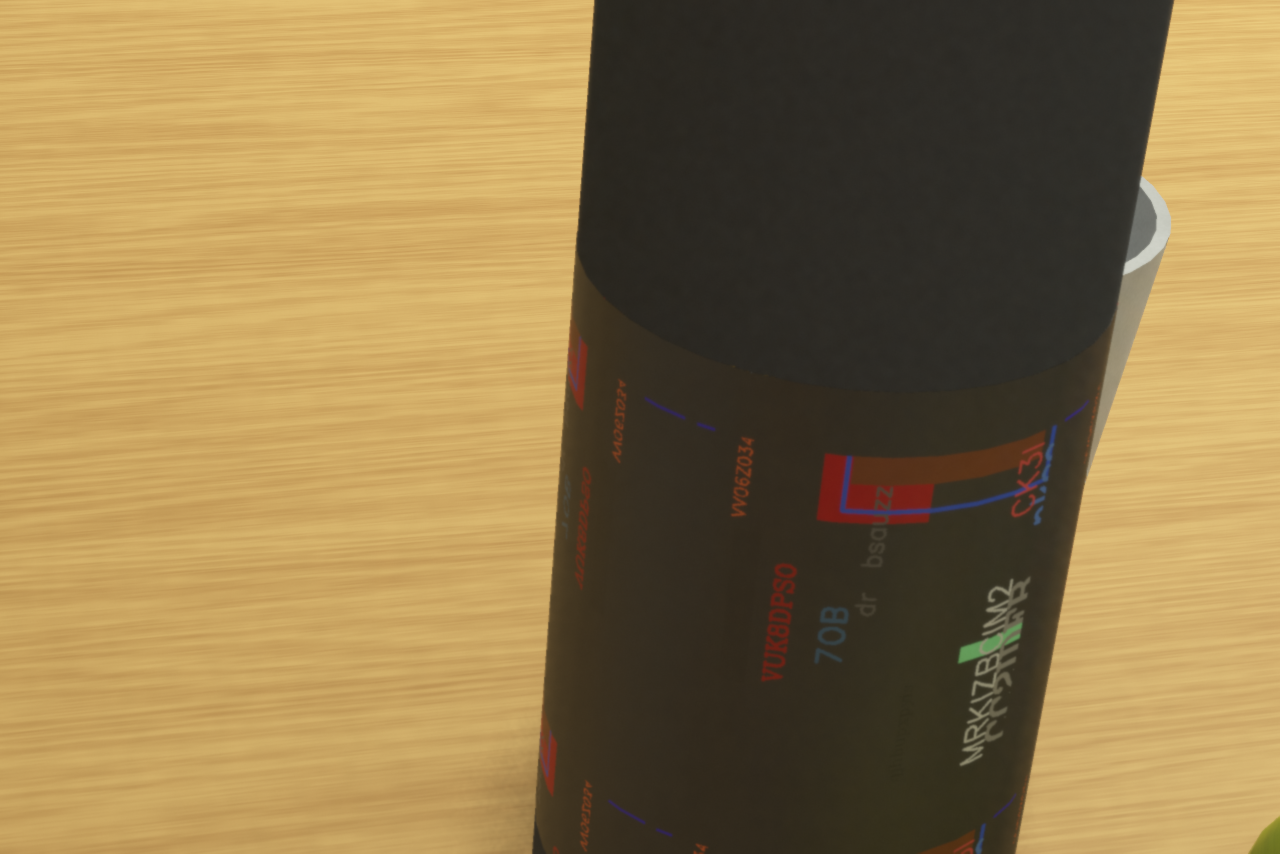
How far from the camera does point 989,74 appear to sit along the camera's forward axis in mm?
380

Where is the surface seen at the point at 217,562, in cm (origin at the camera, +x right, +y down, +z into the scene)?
(-9.8, 3.1, 62.9)

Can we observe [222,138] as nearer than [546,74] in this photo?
Yes

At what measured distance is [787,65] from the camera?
15.00 inches

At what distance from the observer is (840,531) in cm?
41.6

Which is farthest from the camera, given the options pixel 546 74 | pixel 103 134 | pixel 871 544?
pixel 546 74

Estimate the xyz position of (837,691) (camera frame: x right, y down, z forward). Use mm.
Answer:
(31, 42, 431)

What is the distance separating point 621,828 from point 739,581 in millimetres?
59

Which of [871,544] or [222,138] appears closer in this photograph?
[871,544]

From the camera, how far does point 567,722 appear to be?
0.465 m

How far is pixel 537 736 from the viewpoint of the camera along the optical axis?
0.581m

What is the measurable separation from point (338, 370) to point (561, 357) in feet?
0.197

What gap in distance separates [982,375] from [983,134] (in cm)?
4.0

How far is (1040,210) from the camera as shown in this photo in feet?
1.298

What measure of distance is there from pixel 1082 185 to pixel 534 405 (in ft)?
1.049

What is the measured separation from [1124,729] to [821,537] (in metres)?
0.206

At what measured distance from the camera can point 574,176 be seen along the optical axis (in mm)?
826

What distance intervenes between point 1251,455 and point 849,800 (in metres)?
0.300

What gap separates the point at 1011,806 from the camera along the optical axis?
470mm

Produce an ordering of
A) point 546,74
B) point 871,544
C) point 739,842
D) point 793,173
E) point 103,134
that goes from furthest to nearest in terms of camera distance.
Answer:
1. point 546,74
2. point 103,134
3. point 739,842
4. point 871,544
5. point 793,173

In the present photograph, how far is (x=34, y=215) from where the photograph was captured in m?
0.775

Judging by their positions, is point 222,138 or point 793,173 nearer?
point 793,173

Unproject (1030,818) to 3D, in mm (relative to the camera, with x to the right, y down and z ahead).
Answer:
(82, 82, 570)
